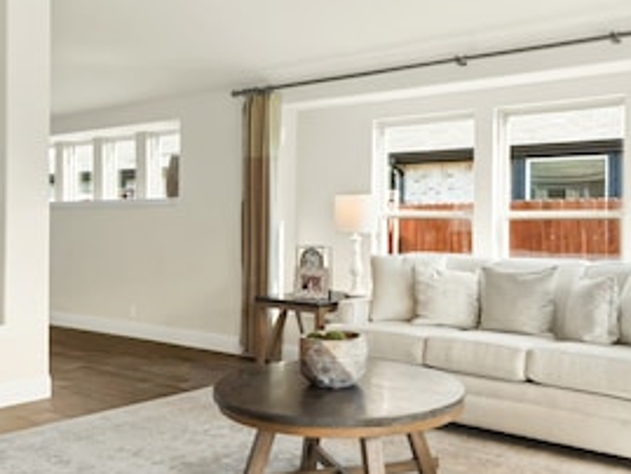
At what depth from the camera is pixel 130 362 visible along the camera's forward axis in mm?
5865

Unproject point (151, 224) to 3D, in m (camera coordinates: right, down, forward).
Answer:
(-1.61, -0.12, 7.21)

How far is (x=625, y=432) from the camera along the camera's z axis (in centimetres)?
328

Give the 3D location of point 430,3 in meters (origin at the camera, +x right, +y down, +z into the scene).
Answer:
(0.76, -1.52, 4.74)

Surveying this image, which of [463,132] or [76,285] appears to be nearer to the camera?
[463,132]

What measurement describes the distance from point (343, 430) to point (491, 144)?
3.37 m

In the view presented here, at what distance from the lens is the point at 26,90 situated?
4.47 metres

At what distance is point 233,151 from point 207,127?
1.35 feet

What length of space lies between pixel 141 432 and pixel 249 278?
246 centimetres

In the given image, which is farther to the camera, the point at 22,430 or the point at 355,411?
the point at 22,430

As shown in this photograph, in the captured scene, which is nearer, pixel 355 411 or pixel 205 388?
pixel 355 411

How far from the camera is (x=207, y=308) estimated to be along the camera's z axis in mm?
6634

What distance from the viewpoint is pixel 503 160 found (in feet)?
17.1

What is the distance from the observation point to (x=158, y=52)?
248 inches

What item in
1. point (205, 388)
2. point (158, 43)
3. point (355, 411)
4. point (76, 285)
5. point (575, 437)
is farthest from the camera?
point (76, 285)

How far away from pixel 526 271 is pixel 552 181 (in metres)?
1.06

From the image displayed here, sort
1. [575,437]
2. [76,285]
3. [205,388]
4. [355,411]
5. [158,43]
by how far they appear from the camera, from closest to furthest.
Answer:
[355,411] → [575,437] → [205,388] → [158,43] → [76,285]

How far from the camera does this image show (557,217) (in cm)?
501

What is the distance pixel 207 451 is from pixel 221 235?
327 cm

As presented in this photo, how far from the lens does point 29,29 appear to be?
450 cm

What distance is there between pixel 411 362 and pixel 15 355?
7.95ft

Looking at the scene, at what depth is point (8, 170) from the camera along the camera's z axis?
4382mm

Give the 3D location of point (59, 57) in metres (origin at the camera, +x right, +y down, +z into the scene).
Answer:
(-2.36, -1.66, 6.90)
